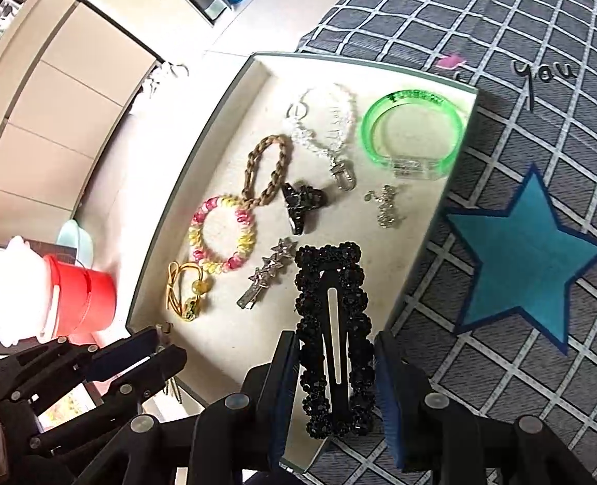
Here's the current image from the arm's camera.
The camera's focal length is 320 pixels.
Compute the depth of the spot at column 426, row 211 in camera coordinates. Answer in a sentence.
Relative to the camera, the spot at column 426, row 211 sits at a depth of 20.4cm.
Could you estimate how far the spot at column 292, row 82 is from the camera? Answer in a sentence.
The spot at column 292, row 82 appears at a camera distance of 27.6cm.
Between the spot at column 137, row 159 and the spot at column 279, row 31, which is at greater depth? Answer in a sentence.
Between the spot at column 137, row 159 and the spot at column 279, row 31, the object deeper in the scene is the spot at column 137, row 159.
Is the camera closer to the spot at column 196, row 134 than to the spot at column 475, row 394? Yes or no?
no
